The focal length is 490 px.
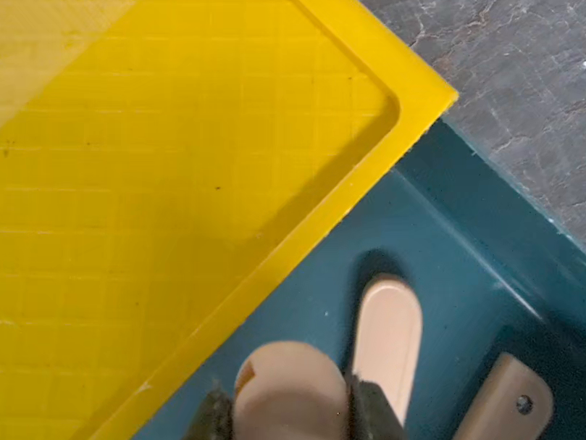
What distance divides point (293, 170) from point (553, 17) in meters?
0.339

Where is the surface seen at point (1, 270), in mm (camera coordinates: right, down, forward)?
(-69, 10, 118)

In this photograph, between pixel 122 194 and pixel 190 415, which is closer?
pixel 122 194

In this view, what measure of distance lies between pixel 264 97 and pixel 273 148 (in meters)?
0.013

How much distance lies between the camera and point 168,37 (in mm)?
124

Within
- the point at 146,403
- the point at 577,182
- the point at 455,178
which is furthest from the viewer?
the point at 577,182

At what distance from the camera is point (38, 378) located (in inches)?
4.46

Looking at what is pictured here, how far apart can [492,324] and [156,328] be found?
0.124 meters

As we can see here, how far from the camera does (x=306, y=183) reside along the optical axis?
116 mm

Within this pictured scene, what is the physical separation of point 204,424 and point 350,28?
9.0cm

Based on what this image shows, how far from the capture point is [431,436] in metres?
0.180

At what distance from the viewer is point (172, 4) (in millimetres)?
125

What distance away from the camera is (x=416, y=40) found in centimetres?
35.7

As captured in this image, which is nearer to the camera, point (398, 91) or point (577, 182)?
point (398, 91)

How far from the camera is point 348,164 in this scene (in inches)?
4.58

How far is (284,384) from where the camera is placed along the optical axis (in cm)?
8.8

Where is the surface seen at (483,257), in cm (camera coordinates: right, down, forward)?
(7.0, 1.2, 18.3)

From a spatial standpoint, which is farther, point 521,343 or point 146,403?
point 521,343

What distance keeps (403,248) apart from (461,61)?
0.736 ft

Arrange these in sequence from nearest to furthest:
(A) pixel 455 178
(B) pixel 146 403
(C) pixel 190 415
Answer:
(B) pixel 146 403, (A) pixel 455 178, (C) pixel 190 415

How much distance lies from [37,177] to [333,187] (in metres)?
0.074

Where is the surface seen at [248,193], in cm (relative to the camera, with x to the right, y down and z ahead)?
(-1.1, -0.7, 11.7)

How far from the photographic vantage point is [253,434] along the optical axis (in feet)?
0.281
